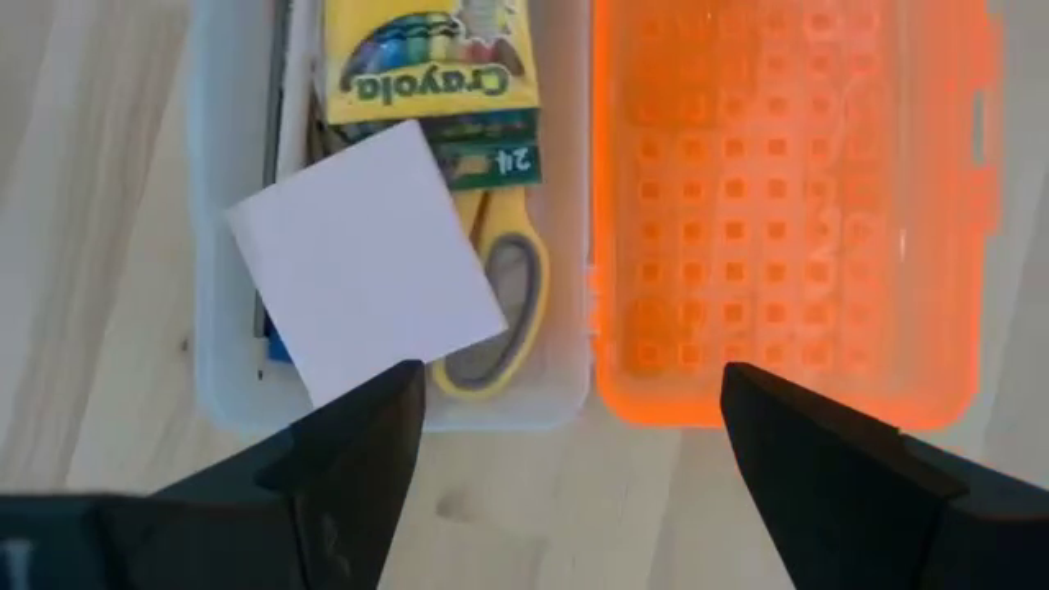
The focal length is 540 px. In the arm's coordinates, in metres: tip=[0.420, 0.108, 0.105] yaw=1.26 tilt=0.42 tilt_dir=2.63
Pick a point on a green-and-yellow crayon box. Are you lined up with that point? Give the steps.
Green-and-yellow crayon box: pixel (436, 74)
Going straight down, the gripper lands at: (522, 355)
Offset right in the image ~ -0.032 m
Offset up in the image ~ 0.095 m
Image right, in the arm's axes = (cos(yaw), sin(yaw)) = (cos(1.26), sin(1.26)) = (0.306, 0.952)
Image up, in the arm's axes = (-sin(yaw), cos(yaw)) = (-0.952, 0.306)
Move = offset right * image right + offset up * image up = -0.032 * (0.306, 0.952) + 0.095 * (-0.952, 0.306) = (-0.100, -0.001) m
Target = tip + move = (0.420, 0.108) + (-0.100, -0.001) = (0.320, 0.107) m
Length of the move = sqrt((-0.100)**2 + (-0.001)**2) = 0.100 m
Lined up (within 0.02 m)? 0.100 >= 0.02, so no
